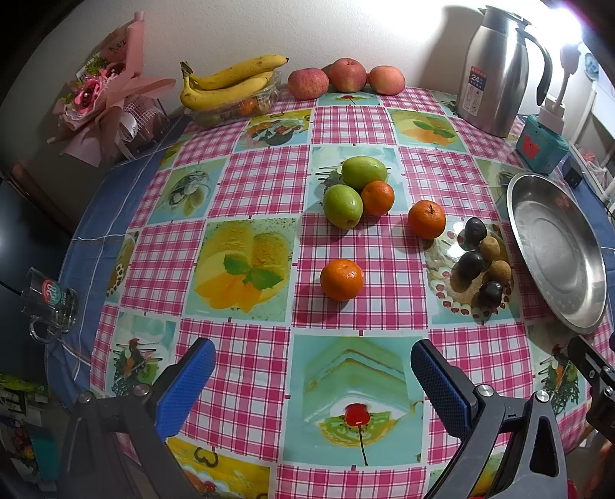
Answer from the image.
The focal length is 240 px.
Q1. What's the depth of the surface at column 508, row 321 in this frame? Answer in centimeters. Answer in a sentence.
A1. In this image, the depth of the surface at column 508, row 321 is roughly 17.6 centimeters.

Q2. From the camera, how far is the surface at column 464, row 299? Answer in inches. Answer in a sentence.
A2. Seen from the camera, the surface at column 464, row 299 lies at a depth of 7.6 inches.

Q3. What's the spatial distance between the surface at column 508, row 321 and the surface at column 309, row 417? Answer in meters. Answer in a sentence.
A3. The Euclidean distance from the surface at column 508, row 321 to the surface at column 309, row 417 measures 0.214 meters.

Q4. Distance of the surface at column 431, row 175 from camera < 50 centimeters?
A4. Yes

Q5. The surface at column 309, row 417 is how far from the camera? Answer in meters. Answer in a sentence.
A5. The depth of the surface at column 309, row 417 is 0.167 meters.

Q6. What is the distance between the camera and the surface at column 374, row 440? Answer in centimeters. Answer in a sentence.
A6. The camera is separated from the surface at column 374, row 440 by 15.1 centimeters.

